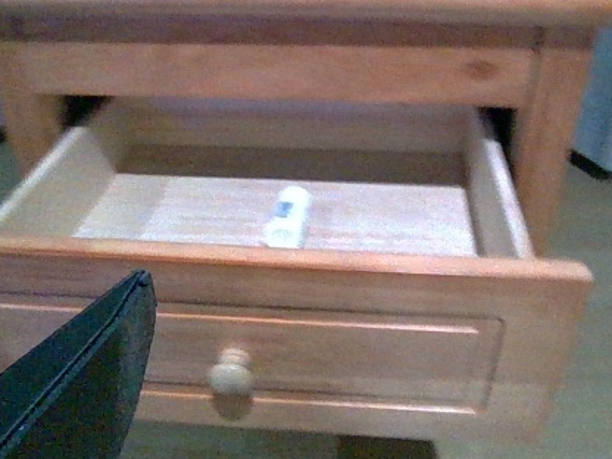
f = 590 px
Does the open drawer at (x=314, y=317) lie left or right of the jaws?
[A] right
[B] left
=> [B]
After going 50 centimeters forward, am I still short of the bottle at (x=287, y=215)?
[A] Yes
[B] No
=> [B]
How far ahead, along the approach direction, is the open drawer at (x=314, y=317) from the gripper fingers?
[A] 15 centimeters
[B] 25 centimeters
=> [A]
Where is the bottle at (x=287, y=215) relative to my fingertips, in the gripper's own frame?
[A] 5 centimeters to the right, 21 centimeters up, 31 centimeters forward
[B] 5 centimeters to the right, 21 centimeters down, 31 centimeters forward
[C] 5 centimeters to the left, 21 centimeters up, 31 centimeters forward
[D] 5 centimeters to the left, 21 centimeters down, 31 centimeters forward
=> [D]
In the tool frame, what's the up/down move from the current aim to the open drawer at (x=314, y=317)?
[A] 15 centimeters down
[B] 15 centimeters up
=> [A]
